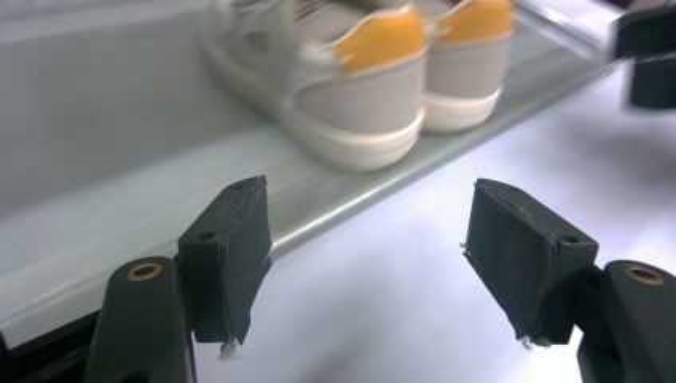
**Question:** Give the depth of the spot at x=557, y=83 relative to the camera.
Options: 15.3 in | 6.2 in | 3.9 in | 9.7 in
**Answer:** 9.7 in

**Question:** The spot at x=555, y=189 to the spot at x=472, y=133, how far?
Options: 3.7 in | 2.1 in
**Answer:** 2.1 in

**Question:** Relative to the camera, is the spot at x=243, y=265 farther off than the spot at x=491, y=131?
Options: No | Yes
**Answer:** No

